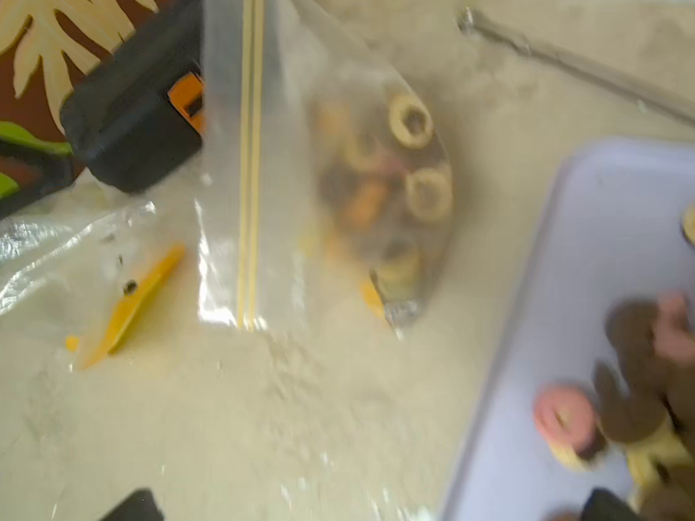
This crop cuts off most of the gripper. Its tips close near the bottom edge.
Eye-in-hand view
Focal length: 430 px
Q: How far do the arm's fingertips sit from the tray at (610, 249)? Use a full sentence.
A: The tray lies roughly 231 millimetres from the fingertips.
